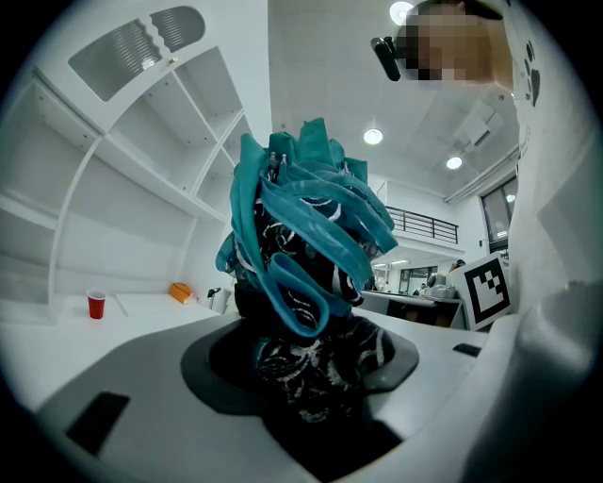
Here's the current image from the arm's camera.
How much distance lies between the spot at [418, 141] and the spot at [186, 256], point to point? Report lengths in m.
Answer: 5.819m
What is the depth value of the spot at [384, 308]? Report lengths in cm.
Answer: 13.9cm
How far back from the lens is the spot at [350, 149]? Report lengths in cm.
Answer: 377.5cm
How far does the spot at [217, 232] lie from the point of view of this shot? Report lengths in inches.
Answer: 30.8in
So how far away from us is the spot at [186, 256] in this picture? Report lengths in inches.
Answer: 30.3in
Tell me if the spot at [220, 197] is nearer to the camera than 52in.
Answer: Yes
